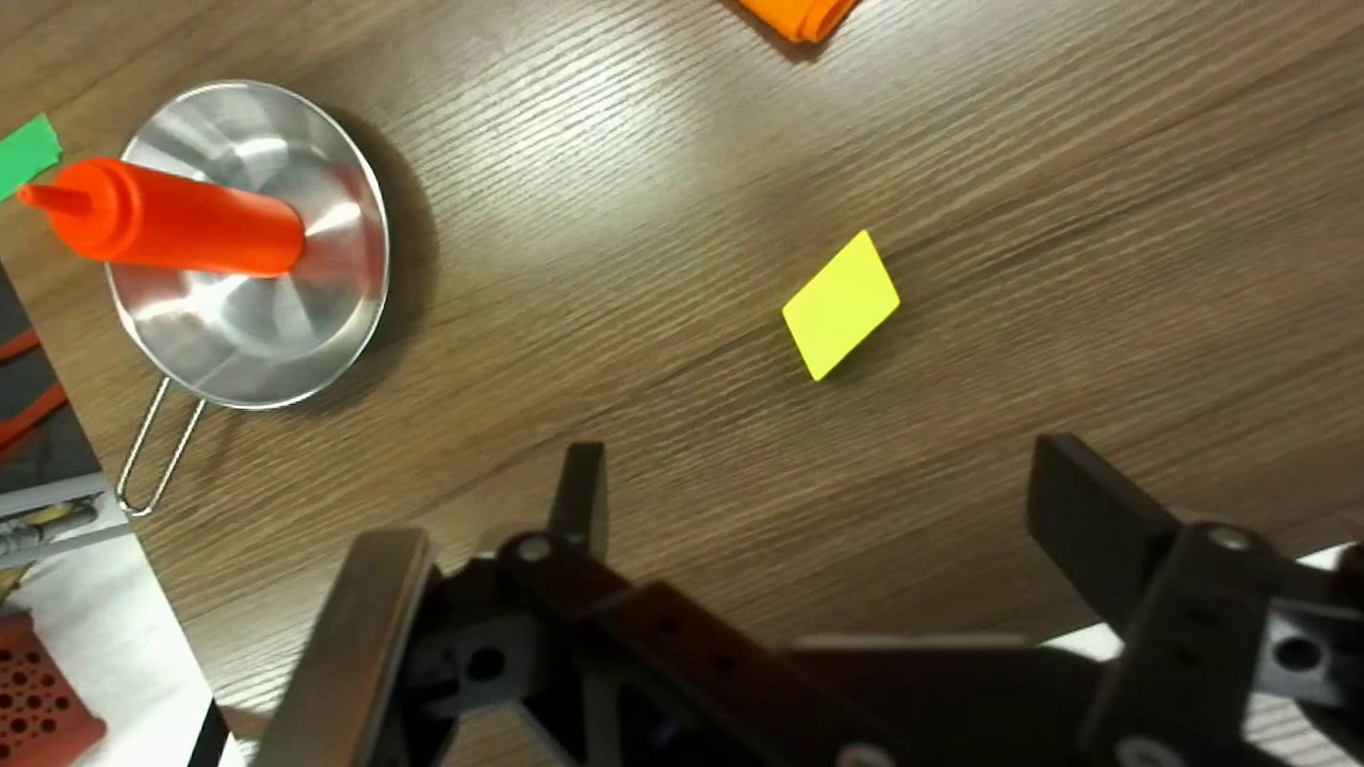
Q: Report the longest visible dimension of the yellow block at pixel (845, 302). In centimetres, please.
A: 4.4 centimetres
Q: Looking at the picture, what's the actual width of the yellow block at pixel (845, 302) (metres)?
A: 0.030 metres
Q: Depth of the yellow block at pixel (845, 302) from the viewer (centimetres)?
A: 29.8 centimetres
